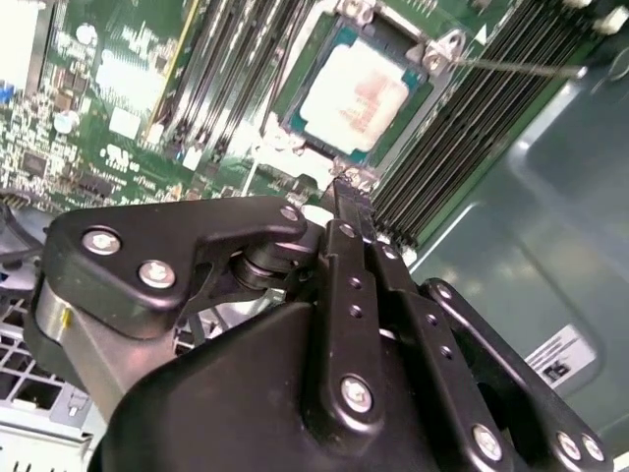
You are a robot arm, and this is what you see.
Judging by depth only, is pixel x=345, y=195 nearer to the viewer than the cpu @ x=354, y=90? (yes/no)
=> Yes.
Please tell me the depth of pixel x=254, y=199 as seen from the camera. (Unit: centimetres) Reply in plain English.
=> Looking through the camera, pixel x=254, y=199 is about 11.2 cm away.
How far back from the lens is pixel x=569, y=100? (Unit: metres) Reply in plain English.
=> The camera sees pixel x=569, y=100 at a depth of 0.197 m.
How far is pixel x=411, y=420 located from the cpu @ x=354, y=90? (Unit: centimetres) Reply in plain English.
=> From pixel x=411, y=420 to the cpu @ x=354, y=90 it is 15.4 cm.
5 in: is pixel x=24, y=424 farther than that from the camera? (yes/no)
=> Yes.
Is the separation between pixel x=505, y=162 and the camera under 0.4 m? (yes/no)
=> Yes.
